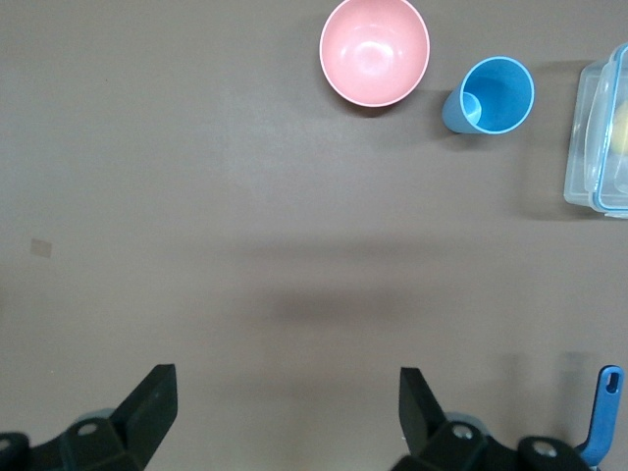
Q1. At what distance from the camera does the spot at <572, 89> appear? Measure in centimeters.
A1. 51.8 cm

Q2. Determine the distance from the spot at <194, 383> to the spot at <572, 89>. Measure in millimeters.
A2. 693 mm

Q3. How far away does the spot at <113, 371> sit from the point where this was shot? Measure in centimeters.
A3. 58.1 cm

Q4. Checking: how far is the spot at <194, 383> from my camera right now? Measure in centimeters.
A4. 58.3 cm

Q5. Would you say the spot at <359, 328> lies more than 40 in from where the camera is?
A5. no

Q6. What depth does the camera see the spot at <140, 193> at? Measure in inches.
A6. 21.2 in

